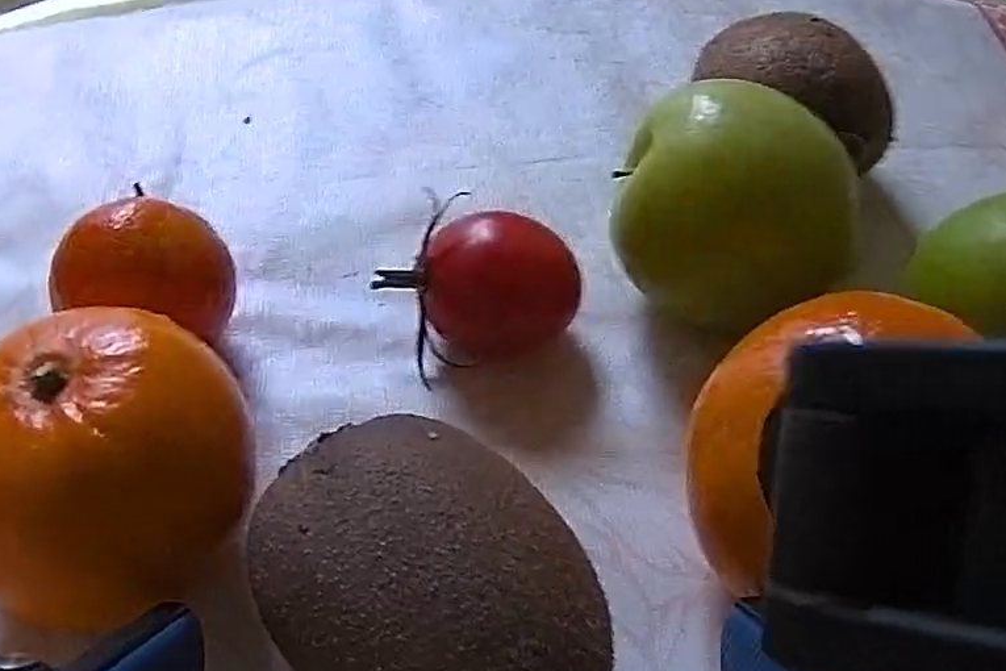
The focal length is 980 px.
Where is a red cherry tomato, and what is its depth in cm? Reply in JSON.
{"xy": [496, 280], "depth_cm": 19.7}
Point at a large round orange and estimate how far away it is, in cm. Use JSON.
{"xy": [95, 446], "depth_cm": 14.6}
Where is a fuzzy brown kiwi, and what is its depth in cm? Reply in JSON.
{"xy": [424, 588], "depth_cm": 14.5}
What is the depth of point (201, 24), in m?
0.299
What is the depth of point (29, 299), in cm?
22.1
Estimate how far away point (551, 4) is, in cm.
31.0
